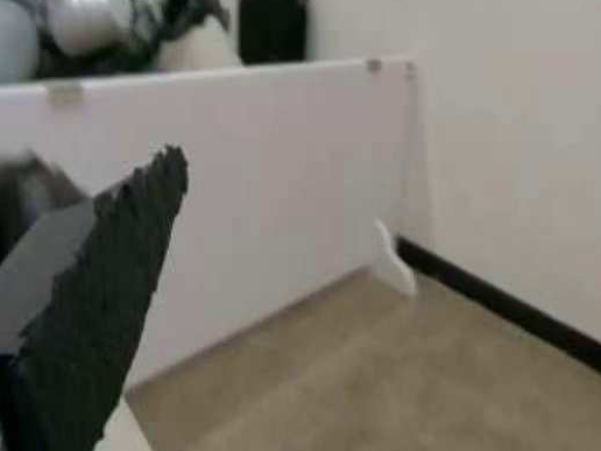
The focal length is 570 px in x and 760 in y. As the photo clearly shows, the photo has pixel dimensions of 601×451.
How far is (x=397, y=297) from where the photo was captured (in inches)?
54.90

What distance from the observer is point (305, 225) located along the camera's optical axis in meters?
1.256

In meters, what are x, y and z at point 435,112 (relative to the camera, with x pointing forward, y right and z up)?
(1.418, 0.350, 0.219)

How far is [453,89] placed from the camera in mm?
1372

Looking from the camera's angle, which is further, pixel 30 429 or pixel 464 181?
pixel 464 181

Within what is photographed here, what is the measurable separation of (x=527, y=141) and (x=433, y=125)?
0.255 m

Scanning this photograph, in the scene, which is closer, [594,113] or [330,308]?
[594,113]

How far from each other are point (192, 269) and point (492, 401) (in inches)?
24.18

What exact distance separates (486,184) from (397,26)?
1.297 feet

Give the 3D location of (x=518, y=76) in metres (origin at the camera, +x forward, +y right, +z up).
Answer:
(1.244, 0.507, 0.259)

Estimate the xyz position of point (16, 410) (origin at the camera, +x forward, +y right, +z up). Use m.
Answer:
(0.074, -0.034, -0.017)

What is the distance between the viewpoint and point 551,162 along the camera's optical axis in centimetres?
122.1

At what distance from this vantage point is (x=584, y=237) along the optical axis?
1196 millimetres

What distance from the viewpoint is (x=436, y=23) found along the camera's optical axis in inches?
54.33

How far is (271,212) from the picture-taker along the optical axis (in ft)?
3.845

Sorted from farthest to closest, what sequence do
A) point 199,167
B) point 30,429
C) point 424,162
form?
1. point 424,162
2. point 199,167
3. point 30,429

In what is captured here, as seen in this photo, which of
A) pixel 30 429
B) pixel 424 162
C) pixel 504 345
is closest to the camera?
pixel 30 429

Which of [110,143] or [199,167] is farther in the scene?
[199,167]

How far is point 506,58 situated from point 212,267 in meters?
0.749

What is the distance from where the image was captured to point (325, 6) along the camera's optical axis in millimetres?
1625

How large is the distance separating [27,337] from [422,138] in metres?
1.442

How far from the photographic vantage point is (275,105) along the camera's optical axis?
1113mm

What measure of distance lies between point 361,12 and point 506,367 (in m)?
0.803
